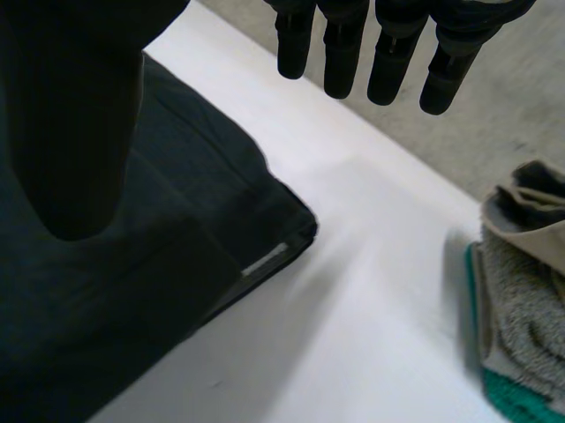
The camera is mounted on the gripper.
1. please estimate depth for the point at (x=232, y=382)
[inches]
6.8 in.
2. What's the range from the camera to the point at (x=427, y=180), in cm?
54.7 cm.
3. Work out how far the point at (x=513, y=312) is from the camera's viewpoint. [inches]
8.6 in.
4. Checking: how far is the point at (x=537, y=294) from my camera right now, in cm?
22.3 cm.
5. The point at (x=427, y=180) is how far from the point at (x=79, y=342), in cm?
52.0 cm.
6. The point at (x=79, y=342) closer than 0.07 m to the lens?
No.
